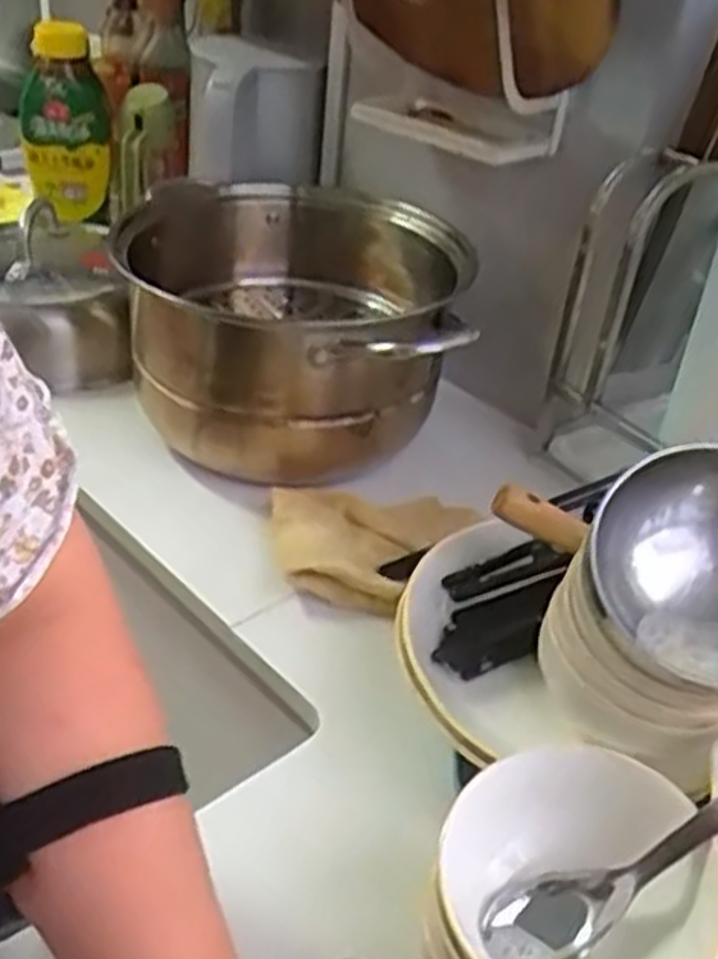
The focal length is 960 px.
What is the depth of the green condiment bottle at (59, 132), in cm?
104.0
